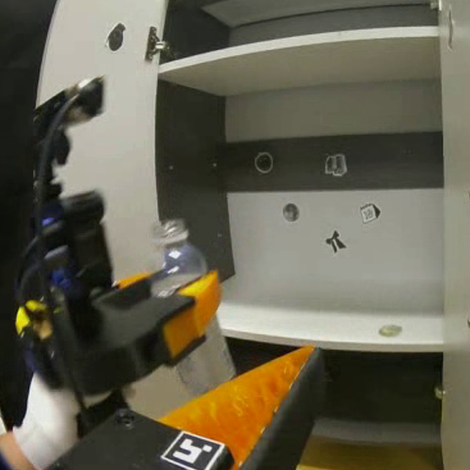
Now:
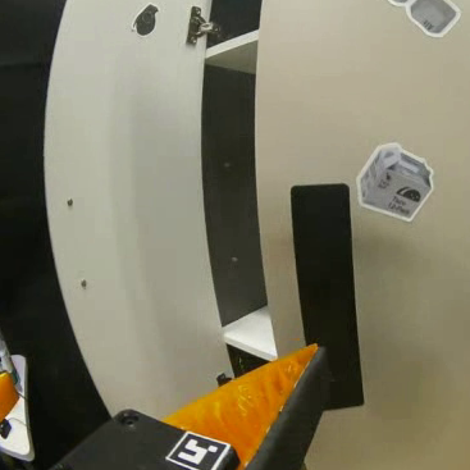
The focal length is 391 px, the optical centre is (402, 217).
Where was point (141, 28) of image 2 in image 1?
[112, 45]
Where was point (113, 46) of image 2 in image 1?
[90, 61]
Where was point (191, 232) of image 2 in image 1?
[147, 232]
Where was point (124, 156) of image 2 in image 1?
[97, 161]
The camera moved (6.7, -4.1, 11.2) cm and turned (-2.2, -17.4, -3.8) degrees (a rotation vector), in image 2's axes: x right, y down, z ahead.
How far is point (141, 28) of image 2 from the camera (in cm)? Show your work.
In image 1: (112, 45)
Lens distortion: too large to triangulate
Estimated depth: about 33.2 cm
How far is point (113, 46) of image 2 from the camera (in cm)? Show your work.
In image 1: (90, 61)
Lens distortion: too large to triangulate
Estimated depth: about 30.2 cm
